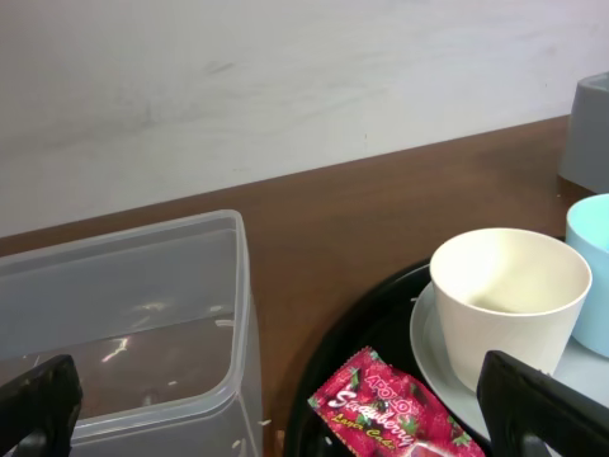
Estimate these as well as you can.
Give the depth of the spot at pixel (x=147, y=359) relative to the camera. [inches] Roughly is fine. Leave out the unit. 13
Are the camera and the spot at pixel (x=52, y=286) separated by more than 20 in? no
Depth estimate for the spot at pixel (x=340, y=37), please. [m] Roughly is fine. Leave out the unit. 0.54
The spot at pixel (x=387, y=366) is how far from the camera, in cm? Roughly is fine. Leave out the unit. 27
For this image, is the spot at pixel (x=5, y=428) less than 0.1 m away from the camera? yes
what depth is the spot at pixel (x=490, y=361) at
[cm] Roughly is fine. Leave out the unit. 9
